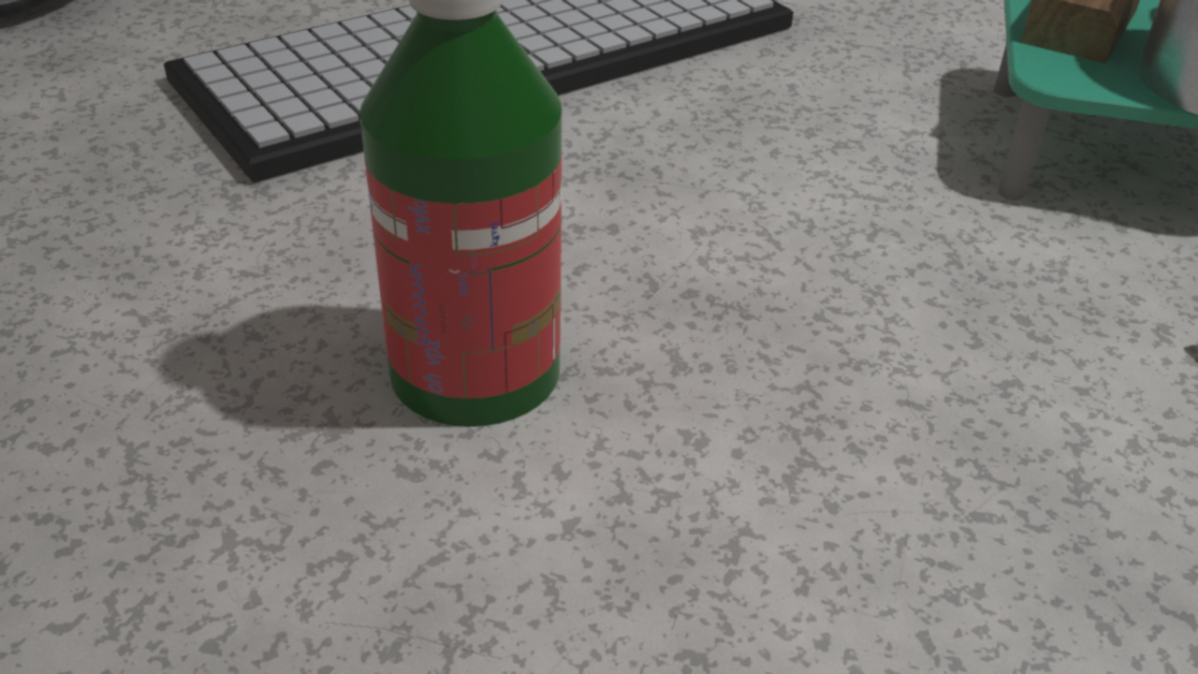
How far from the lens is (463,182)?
1.242ft

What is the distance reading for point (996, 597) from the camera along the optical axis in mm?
390

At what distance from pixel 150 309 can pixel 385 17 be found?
0.906 feet

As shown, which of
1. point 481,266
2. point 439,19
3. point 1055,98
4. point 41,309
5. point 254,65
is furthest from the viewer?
point 254,65

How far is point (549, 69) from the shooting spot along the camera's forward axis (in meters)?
0.66

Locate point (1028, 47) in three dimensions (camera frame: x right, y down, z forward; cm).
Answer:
(21.5, -14.5, 58.0)

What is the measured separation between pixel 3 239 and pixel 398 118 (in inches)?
10.47

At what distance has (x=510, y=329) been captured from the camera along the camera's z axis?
42.3 cm

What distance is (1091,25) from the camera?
56.2 cm

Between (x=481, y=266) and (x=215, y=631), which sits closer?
(x=215, y=631)

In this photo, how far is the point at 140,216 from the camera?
55.4 cm

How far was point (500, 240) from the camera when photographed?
39.7cm

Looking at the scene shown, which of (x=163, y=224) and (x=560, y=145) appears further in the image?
(x=163, y=224)

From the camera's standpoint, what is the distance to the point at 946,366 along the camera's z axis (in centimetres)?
48.4

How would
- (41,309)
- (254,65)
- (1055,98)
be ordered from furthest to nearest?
(254,65), (1055,98), (41,309)

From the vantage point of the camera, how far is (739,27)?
2.339ft

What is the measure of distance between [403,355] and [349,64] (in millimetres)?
274

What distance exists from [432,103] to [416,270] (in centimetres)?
6.2

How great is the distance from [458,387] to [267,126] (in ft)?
0.76

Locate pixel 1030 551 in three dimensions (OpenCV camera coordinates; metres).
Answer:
(0.151, 0.075, 0.406)

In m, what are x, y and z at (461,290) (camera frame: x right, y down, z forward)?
(-0.048, -0.016, 0.406)

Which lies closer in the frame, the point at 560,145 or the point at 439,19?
the point at 439,19

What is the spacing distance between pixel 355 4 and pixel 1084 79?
448mm
